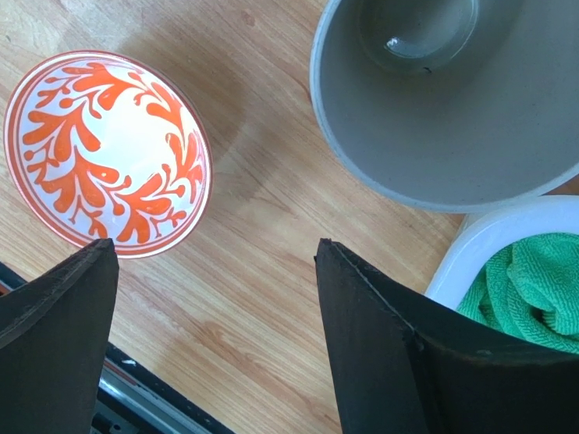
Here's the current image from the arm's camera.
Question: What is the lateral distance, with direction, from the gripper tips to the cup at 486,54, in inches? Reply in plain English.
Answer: Measured left/right from the fingertips, the cup at 486,54 sits 4.8 in right.

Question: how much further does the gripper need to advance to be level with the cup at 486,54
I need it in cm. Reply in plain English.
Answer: The approach-axis offset between the TCP and the cup at 486,54 is 11.2 cm.

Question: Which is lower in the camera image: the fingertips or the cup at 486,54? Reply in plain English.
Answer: In the camera image, the fingertips appear lower than the cup at 486,54.

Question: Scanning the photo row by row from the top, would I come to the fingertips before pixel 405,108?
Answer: No.

